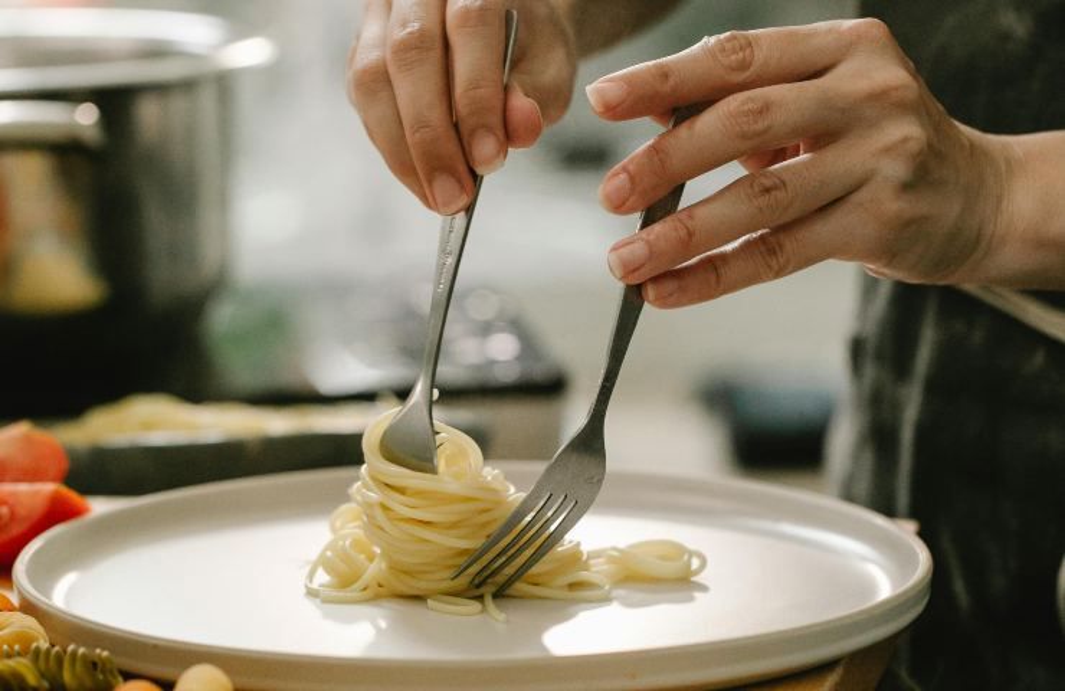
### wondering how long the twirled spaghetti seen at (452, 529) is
About 13.3 centimetres, I think.

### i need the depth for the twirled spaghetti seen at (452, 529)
That's 84.4 centimetres.

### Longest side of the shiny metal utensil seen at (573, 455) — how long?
18.1 centimetres.

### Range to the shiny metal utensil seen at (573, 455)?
Approximately 82.1 centimetres.

